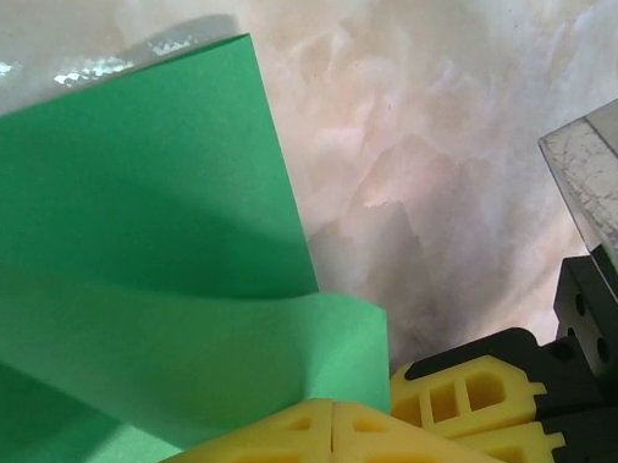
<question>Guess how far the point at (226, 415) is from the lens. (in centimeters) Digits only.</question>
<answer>9.0</answer>
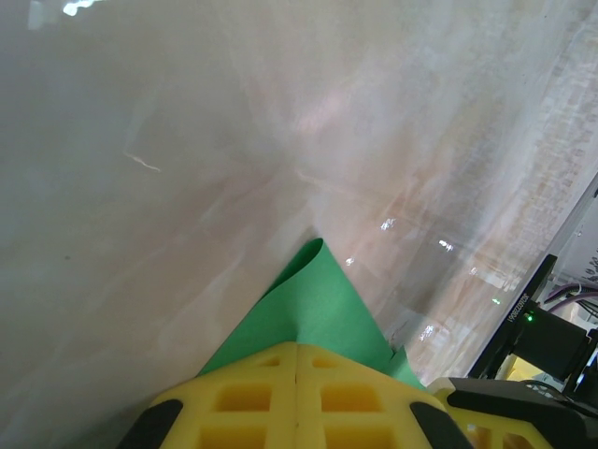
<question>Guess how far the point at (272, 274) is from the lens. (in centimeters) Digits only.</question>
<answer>7.5</answer>
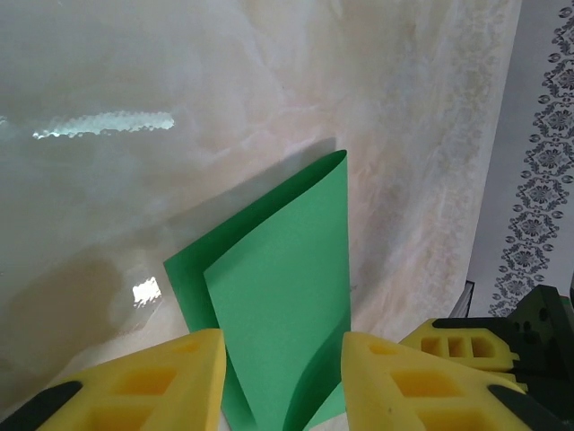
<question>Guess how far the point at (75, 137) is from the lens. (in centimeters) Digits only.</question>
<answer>7.5</answer>
